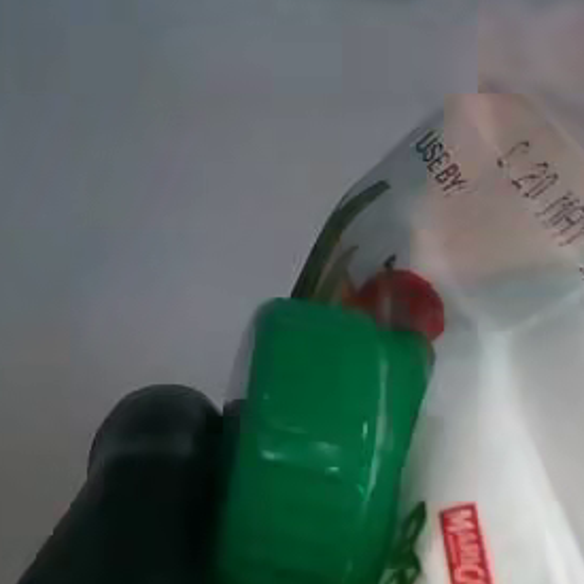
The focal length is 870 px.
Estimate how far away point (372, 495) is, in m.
0.064
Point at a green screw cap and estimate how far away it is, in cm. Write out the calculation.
Position in the image: (336, 379)
Edges: (234, 456), (399, 489)
Size in the image = sqrt((399 - 234)^2 + (489 - 456)^2) = 168 px
Actual size ≈ 1.3 cm
Distance from the camera = focal length * actual size / size in the image = 870 * 1.3 / 168 = 6.7 cm
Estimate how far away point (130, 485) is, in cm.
6.9
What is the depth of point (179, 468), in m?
0.070
